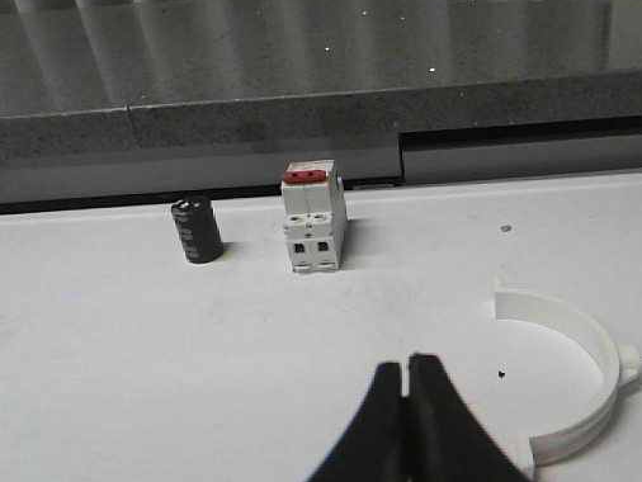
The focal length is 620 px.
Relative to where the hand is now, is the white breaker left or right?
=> left
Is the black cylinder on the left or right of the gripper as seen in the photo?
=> left
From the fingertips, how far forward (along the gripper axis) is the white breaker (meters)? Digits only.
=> 0.337
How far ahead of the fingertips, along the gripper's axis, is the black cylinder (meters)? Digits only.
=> 0.352
